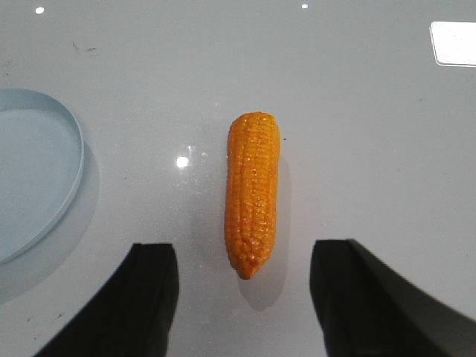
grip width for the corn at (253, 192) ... 0.038 metres
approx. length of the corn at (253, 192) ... 0.133 metres
